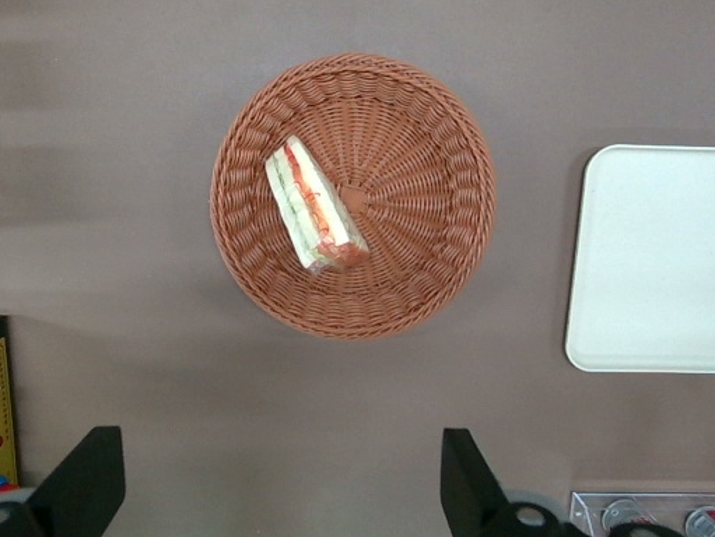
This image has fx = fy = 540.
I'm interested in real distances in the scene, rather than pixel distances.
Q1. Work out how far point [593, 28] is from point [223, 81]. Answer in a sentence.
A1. The estimated distance from point [223, 81] to point [593, 28] is 405 mm.

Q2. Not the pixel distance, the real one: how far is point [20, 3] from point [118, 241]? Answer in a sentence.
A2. The Euclidean distance from point [20, 3] to point [118, 241] measures 270 mm.

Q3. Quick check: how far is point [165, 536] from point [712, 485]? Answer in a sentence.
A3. The actual distance between point [165, 536] and point [712, 485] is close to 699 mm.

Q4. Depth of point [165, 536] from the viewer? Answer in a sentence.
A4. The range from the camera to point [165, 536] is 682 mm.

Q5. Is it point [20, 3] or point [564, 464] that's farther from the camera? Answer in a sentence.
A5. For point [20, 3] versus point [564, 464], the deeper object is point [564, 464].

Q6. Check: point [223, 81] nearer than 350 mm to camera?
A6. no

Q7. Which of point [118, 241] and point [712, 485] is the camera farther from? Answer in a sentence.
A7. From the camera's viewpoint, the farther of point [118, 241] and point [712, 485] is point [712, 485].

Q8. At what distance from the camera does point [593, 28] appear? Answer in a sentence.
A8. From the viewpoint of this photo, point [593, 28] is 595 mm away.

